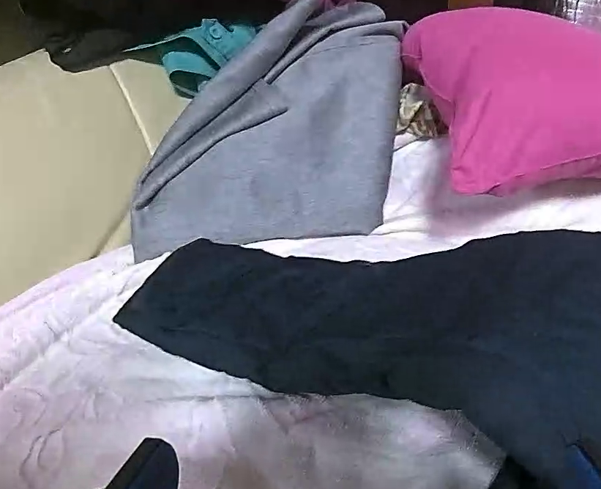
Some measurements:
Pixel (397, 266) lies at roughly 301 mm from the camera.
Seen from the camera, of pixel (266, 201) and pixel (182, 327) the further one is pixel (266, 201).
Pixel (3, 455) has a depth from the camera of 240 mm.
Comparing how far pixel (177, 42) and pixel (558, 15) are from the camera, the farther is pixel (558, 15).
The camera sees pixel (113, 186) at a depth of 462 mm.
